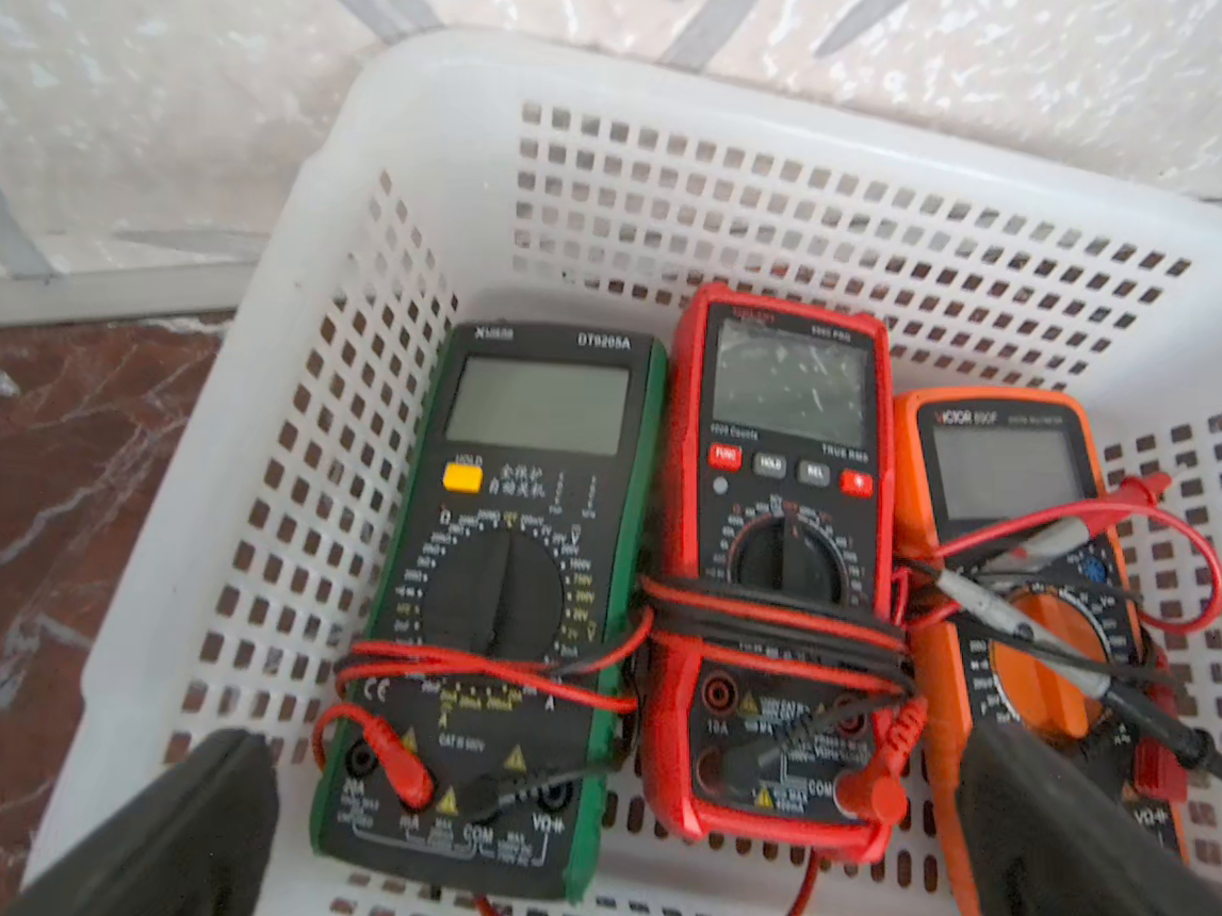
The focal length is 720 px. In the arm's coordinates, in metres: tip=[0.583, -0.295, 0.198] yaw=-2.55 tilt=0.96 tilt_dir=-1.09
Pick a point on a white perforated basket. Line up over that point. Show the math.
White perforated basket: pixel (813, 189)
Spot straight below the gripper: (556, 762)
Offset right in the picture ~ 0.087 m
Offset up in the picture ~ 0.172 m
Picture right, in the arm's axes = (cos(yaw), sin(yaw)) = (cos(-2.55), sin(-2.55)) = (-0.830, -0.558)
Picture up, in the arm's axes = (-sin(yaw), cos(yaw)) = (0.558, -0.830)
Move = offset right * picture right + offset up * picture up = 0.087 * (-0.830, -0.558) + 0.172 * (0.558, -0.830) = (0.024, -0.191) m
New position = tip + move = (0.583, -0.295) + (0.024, -0.191) = (0.607, -0.486) m
Length of the move = sqrt(0.024**2 + (-0.191)**2) = 0.193 m
Already lined up (within 0.02 m)? 0.193 >= 0.02, so no
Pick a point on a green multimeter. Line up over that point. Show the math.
Green multimeter: pixel (515, 599)
Spot straight below the gripper: (556, 762)
Offset right in the picture ~ -0.013 m
Offset up in the picture ~ 0.041 m
Picture right, in the arm's axes = (cos(yaw), sin(yaw)) = (cos(-2.55), sin(-2.55)) = (-0.830, -0.558)
Picture up, in the arm's axes = (-sin(yaw), cos(yaw)) = (0.558, -0.830)
Move = offset right * picture right + offset up * picture up = -0.013 * (-0.830, -0.558) + 0.041 * (0.558, -0.830) = (0.034, -0.027) m
New position = tip + move = (0.583, -0.295) + (0.034, -0.027) = (0.617, -0.322) m
Length of the move = sqrt(0.034**2 + (-0.027)**2) = 0.043 m
Already lined up (within 0.02 m)? 0.043 >= 0.02, so no
